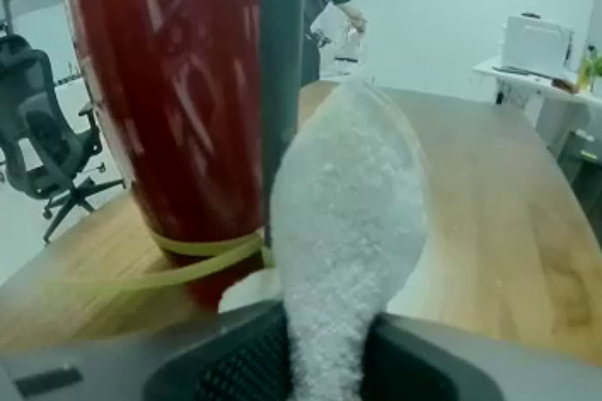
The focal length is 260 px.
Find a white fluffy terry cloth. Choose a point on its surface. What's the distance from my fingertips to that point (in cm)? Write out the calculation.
Where the fingertips would meet: pixel (313, 293), depth ≈ 10.7 cm
White fluffy terry cloth: pixel (348, 198), depth ≈ 7.7 cm
Ahead = object depth − fingertip depth = 7.7 − 10.7 = -3.0 cm
Right of the fingertips ≈ 1.3 cm
Down from the fingertips ≈ -4.5 cm
Total distance = √(ahead² + right² + down²) = √((-3.0)² + 1.3² + (-4.5)²) = 5.6 cm
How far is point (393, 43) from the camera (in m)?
2.30
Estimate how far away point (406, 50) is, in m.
2.24
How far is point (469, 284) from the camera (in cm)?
19.1
